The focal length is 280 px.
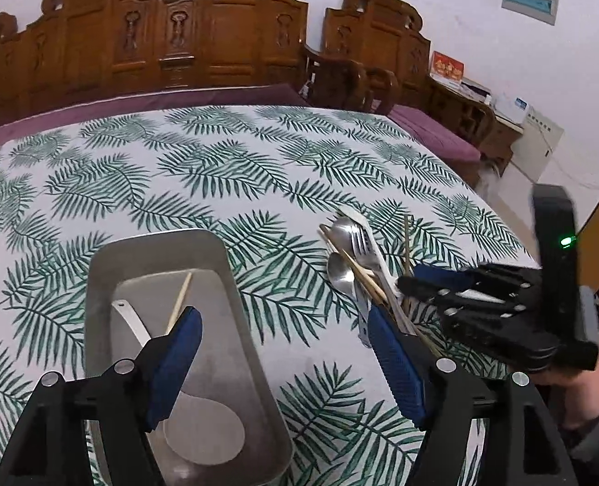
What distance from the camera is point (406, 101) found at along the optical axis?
1.416 metres

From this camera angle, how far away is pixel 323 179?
0.436m

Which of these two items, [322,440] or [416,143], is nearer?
[322,440]

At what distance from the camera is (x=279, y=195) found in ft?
1.260

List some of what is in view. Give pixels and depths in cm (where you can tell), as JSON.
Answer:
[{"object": "white ladle", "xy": [204, 429]}, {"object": "metal tray", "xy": [158, 256], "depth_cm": 24.1}]

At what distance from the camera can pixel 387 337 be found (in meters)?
0.103

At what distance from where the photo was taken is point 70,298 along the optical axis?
21.0 cm

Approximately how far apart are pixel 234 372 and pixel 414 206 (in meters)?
0.371

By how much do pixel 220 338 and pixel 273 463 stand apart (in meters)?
0.116

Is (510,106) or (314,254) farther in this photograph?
(510,106)

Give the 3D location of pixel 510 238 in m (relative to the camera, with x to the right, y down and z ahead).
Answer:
(0.416, -0.006, 0.439)

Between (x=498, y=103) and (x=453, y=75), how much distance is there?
0.378 metres

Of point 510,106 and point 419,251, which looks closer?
point 419,251

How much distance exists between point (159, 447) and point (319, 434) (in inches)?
4.81

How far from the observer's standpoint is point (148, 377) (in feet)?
0.234

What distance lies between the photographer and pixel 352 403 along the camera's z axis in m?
0.205

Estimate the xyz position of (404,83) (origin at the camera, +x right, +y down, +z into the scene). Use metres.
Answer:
(0.621, -0.915, 1.355)

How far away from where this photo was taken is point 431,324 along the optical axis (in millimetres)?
275
